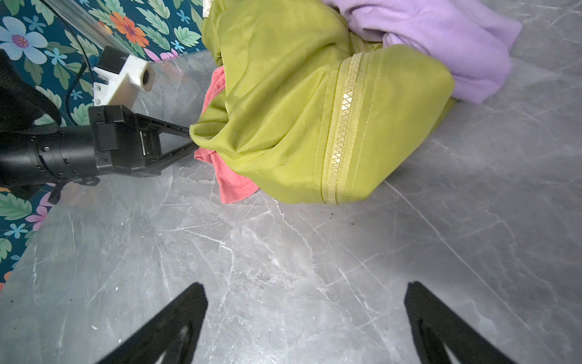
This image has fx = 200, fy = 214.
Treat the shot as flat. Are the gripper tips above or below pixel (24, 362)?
Above
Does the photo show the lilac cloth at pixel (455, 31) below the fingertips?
No
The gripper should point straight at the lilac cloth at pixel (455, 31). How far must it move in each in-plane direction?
Right by 12 cm, then up by 11 cm
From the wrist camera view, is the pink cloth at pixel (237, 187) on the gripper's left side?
Yes
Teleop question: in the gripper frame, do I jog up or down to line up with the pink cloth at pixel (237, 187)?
Down
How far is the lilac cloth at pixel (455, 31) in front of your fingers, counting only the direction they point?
Roughly 13 cm
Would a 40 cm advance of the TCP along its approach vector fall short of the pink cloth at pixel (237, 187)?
No
